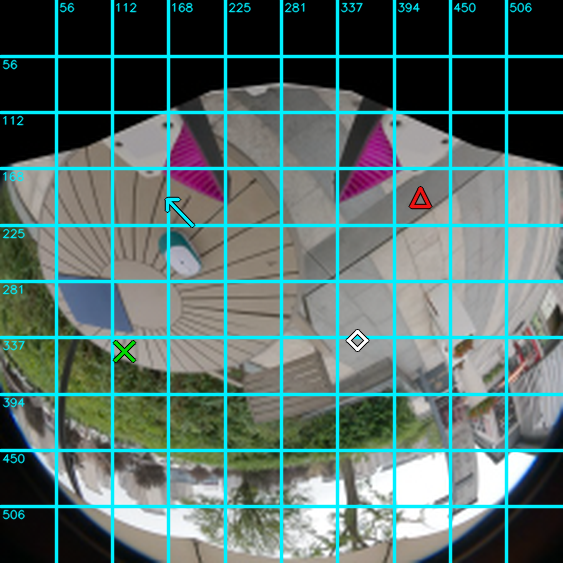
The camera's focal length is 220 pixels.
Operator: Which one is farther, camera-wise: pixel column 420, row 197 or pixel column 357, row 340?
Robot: pixel column 357, row 340
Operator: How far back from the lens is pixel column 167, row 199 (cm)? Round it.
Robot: 32
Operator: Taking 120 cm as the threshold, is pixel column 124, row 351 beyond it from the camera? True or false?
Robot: false
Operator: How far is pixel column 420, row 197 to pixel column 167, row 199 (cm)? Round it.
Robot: 146
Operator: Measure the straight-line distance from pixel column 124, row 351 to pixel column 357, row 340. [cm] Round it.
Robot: 211
